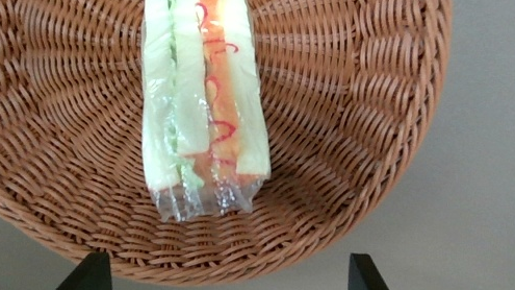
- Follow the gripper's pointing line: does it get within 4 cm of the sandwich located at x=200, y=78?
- no
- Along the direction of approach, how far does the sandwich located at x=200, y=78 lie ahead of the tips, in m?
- about 0.019 m
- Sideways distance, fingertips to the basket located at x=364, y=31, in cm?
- right 7.5 cm
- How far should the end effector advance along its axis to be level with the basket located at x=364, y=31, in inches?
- about 4.0 in
